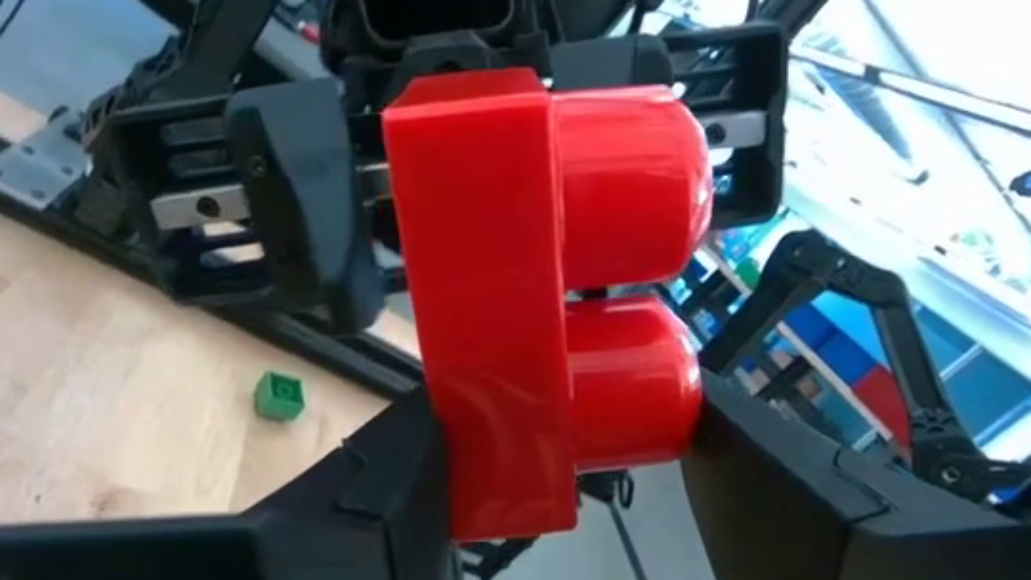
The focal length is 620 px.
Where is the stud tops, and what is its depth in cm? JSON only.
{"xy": [674, 409], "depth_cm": 8.8}
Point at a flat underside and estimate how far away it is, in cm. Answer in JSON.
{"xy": [459, 447], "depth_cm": 8.6}
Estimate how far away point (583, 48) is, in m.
0.155
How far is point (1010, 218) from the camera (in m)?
4.378
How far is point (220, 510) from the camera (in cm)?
40.6
